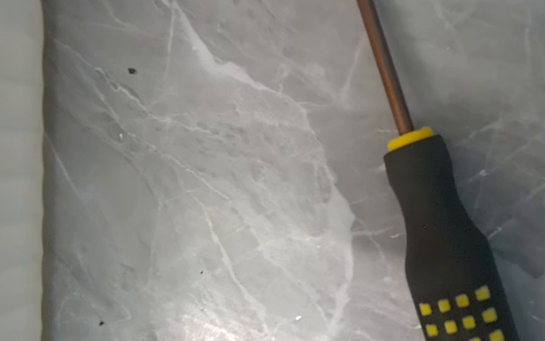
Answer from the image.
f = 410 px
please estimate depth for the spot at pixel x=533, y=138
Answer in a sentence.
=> The spot at pixel x=533, y=138 has a depth from the camera of 10.9 centimetres.
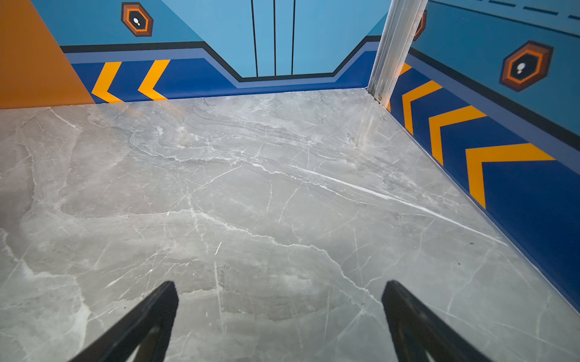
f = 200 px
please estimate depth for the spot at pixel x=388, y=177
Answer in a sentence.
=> The spot at pixel x=388, y=177 has a depth from the camera of 25.5 centimetres.
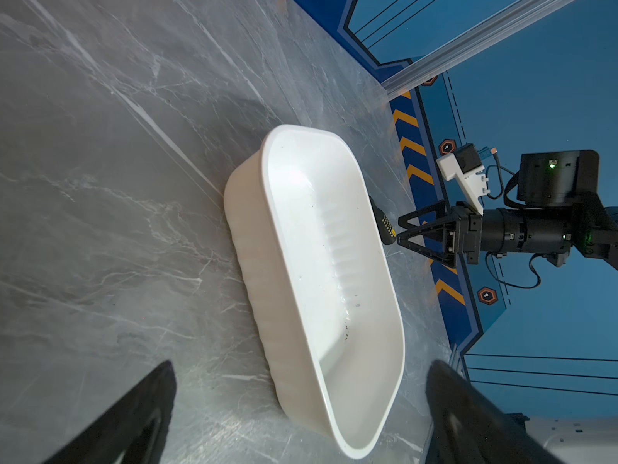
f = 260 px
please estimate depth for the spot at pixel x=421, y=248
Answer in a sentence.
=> The spot at pixel x=421, y=248 has a depth from the camera of 37.5 centimetres.
